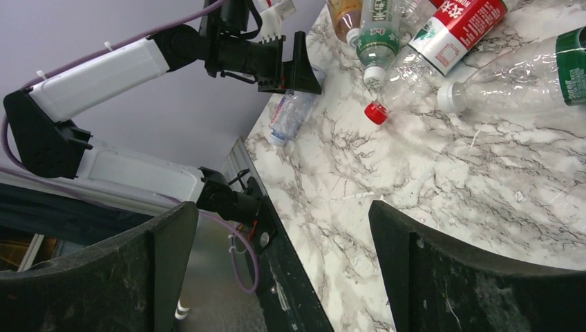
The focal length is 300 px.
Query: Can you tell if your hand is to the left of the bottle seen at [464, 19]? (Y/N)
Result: Y
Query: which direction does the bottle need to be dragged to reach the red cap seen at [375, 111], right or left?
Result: left
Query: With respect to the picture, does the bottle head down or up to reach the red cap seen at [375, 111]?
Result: down
